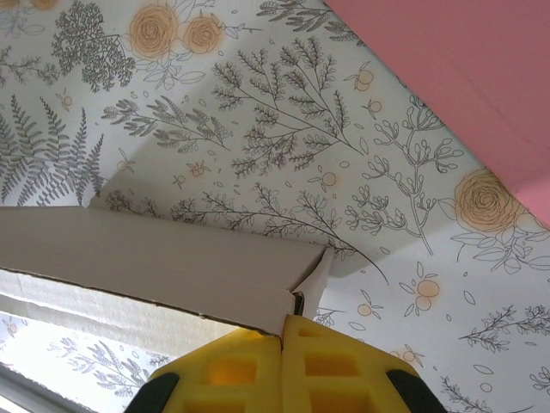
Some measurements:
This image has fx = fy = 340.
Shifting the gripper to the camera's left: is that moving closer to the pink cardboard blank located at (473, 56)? no
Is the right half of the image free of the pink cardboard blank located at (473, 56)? no
